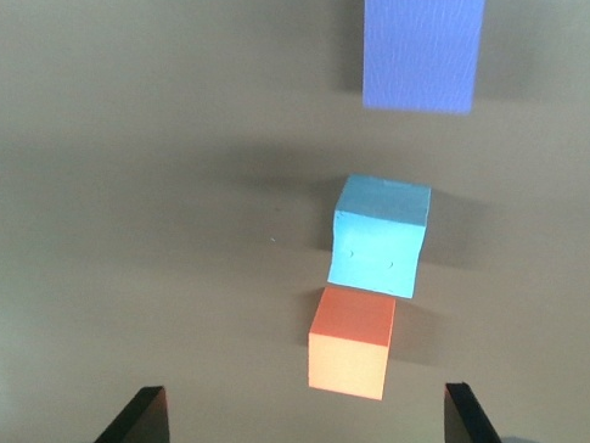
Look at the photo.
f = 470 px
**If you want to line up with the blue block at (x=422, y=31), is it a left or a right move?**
right

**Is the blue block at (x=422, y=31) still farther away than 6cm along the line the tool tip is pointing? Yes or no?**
yes

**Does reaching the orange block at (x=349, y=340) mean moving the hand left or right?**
right

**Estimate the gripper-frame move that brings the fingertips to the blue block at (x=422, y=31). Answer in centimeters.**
right: 5.6cm, up: 14.8cm, forward: 9.8cm

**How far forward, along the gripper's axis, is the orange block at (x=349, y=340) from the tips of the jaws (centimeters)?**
approx. 19.7cm

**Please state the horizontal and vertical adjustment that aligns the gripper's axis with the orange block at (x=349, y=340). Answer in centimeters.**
right: 2.2cm, down: 5.6cm

